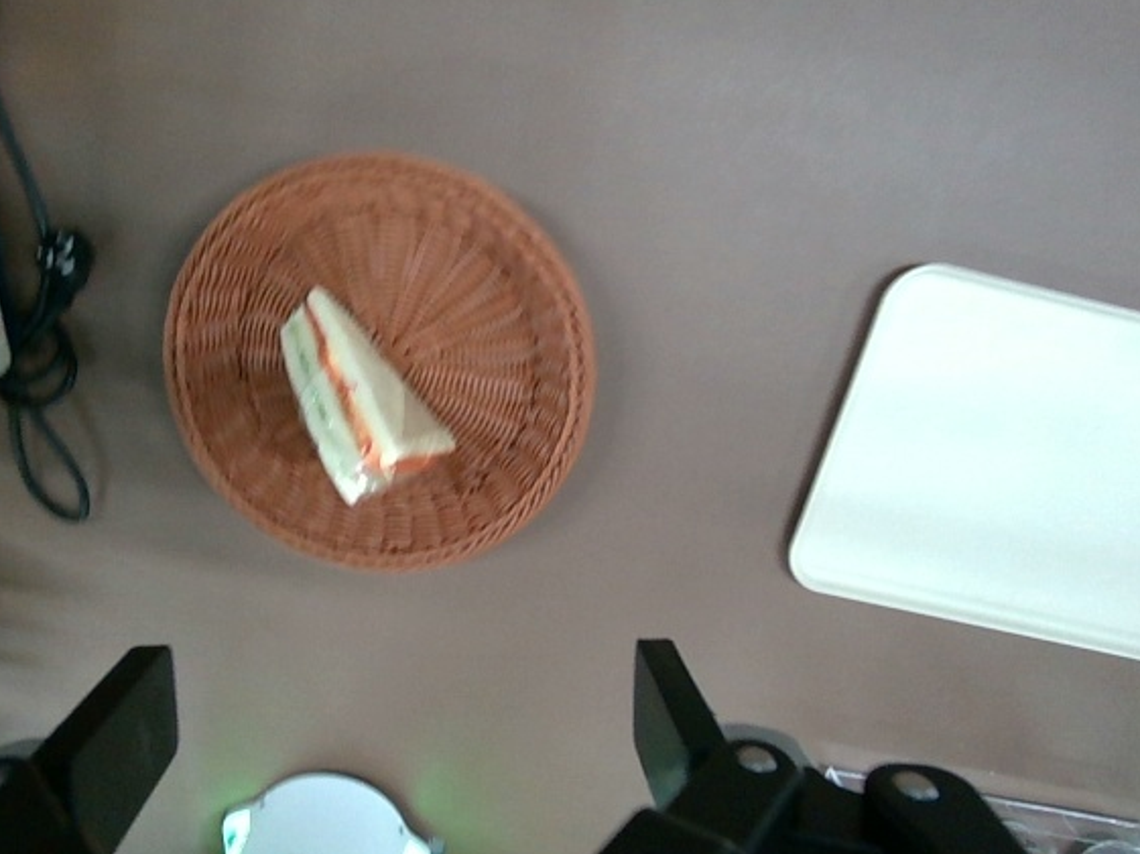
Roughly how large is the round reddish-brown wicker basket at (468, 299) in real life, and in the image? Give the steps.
Actual size ≈ 28.8 cm
Edges: (165, 362), (592, 362)
Size in the image = 592 - 165 = 427 px
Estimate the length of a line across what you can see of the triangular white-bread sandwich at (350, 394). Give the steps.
Actual size ≈ 6.9 cm
Edges: (310, 429), (387, 364)
Size in the image = √((387 - 310)² + (429 - 364)²) = 101 px
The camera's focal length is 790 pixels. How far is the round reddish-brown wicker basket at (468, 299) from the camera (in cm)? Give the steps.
Distance = focal length · actual size / size in the image = 790 · 28.8 / 427 = 53.3 cm
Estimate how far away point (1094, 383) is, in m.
0.578
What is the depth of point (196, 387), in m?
0.548
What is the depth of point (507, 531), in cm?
56.3
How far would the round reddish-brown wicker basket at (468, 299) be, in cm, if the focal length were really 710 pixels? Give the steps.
Distance = focal length · actual size / size in the image = 710 · 28.8 / 427 = 47.9 cm
